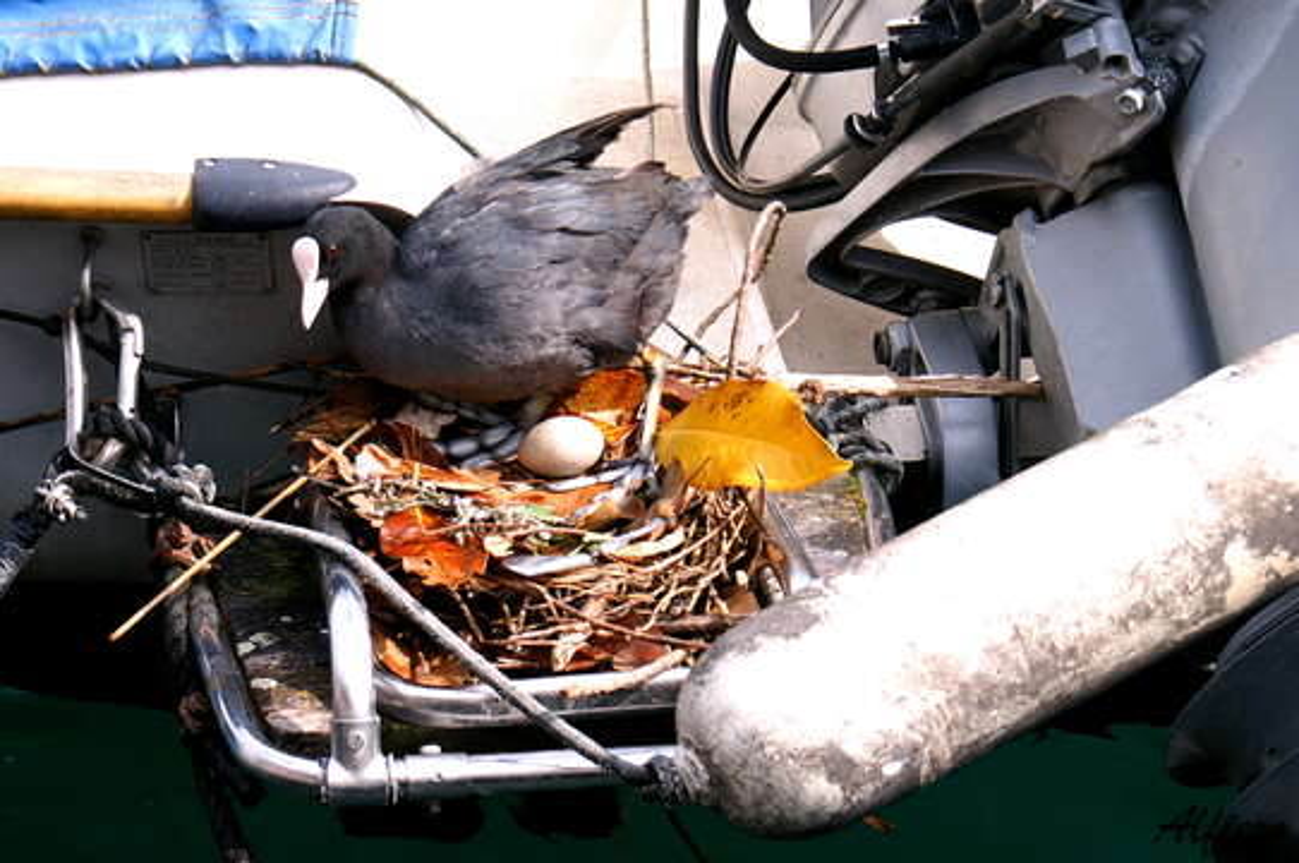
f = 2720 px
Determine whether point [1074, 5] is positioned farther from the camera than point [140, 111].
No

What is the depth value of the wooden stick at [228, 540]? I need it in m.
1.60 m

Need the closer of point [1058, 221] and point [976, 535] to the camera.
Point [976, 535]

